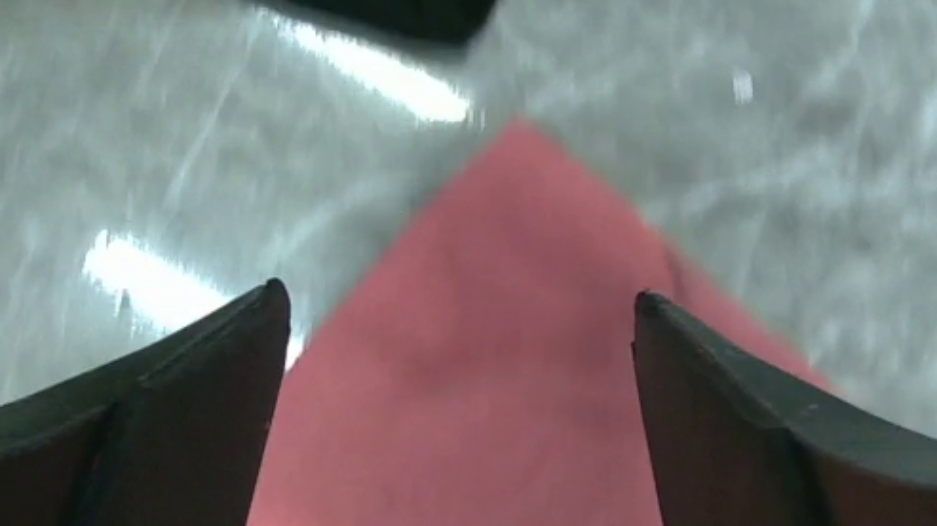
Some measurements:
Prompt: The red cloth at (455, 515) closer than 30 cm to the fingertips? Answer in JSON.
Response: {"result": true}

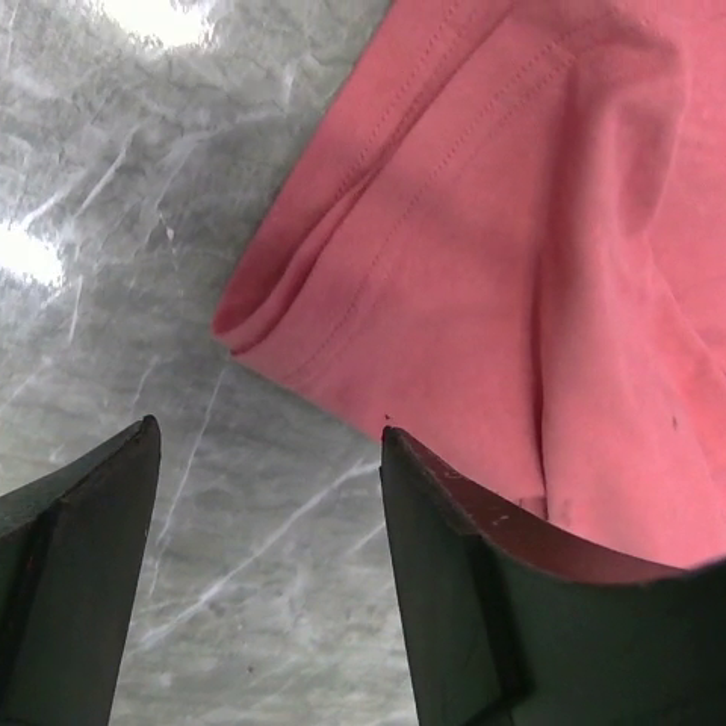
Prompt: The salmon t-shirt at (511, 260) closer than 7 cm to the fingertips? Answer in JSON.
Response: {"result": false}

